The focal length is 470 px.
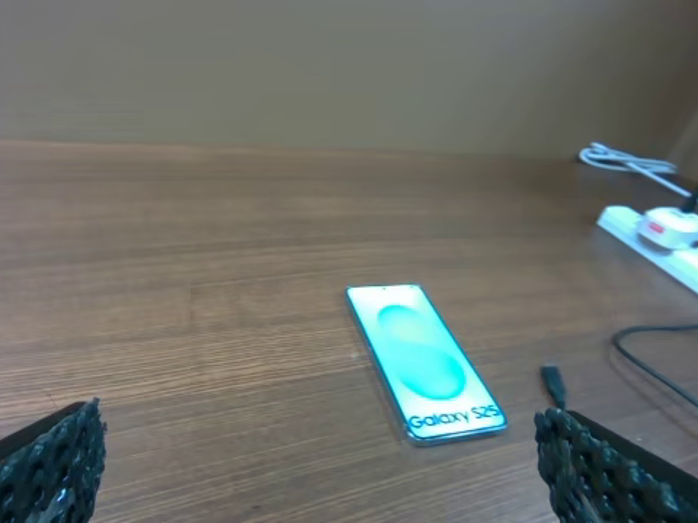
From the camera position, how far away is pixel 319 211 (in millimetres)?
505

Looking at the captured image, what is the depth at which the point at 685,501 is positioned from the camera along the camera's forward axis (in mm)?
63

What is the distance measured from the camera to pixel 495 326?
1.318ft

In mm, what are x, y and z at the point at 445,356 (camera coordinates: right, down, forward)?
(70, 69, 345)

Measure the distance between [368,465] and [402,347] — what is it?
97 mm

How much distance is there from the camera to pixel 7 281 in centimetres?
32.4

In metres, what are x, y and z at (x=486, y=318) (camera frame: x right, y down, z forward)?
(0.117, 0.049, 0.407)

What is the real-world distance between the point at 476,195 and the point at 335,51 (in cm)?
26.0

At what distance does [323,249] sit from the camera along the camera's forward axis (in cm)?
44.6

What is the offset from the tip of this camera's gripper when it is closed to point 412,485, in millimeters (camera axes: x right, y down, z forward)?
(40, 91, 167)

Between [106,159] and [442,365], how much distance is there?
1.363 ft

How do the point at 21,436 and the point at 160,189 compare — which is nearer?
the point at 21,436

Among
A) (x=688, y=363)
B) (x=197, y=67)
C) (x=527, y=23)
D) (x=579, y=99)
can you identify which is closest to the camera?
(x=688, y=363)

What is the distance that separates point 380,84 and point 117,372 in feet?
1.66

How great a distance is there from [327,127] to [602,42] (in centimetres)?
46.4

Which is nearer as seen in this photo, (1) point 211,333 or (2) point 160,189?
(1) point 211,333

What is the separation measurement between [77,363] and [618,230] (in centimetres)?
61.4

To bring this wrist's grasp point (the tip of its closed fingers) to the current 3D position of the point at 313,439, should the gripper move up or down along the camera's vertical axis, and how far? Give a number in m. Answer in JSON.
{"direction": "down", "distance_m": 0.069}

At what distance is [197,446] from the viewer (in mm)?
253

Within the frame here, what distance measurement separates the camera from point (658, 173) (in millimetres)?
904

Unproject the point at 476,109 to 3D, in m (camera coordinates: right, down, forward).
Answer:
(0.194, -0.232, 0.727)

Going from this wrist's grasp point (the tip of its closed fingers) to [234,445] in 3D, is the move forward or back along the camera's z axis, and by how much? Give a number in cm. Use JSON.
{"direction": "forward", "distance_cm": 16.4}

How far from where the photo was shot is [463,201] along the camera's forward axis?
0.61 meters

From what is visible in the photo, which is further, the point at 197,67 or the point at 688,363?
the point at 197,67

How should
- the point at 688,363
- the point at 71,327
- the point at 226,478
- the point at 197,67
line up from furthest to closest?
the point at 197,67, the point at 688,363, the point at 71,327, the point at 226,478

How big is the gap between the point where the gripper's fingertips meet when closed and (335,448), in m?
0.19

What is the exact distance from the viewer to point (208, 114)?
0.57m
